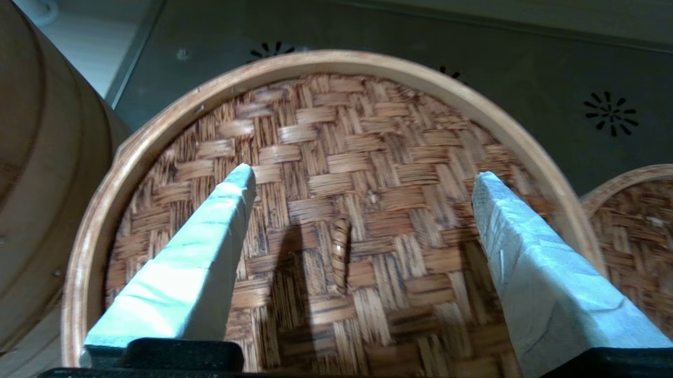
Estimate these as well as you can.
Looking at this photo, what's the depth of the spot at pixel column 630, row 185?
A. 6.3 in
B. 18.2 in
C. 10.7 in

C. 10.7 in

